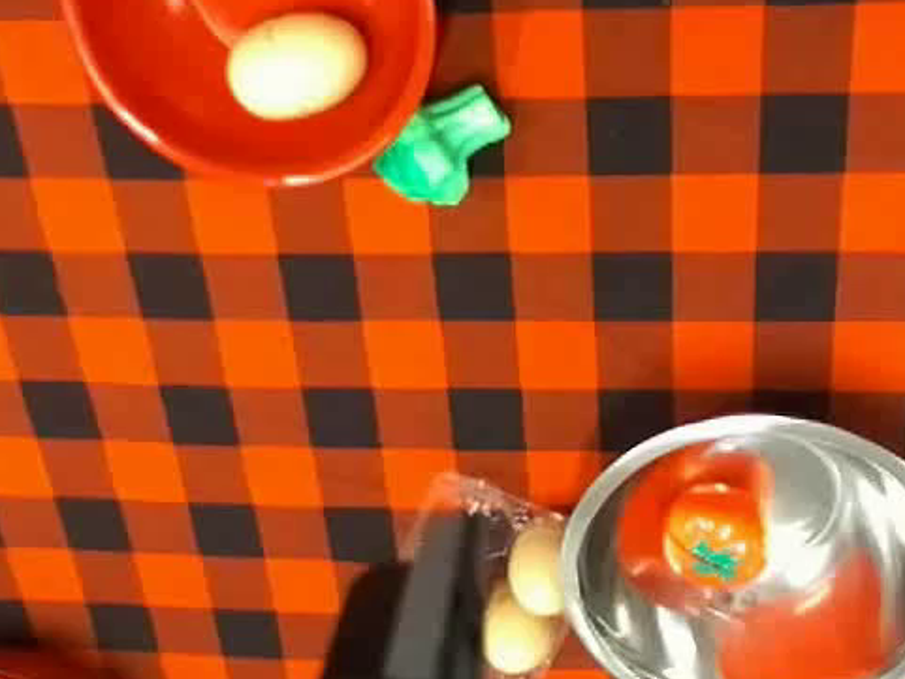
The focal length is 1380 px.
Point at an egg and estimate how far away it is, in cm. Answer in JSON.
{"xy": [298, 68], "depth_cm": 60.6}
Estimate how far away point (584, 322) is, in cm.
70.7
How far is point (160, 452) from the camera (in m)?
0.785
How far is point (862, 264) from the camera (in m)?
0.672
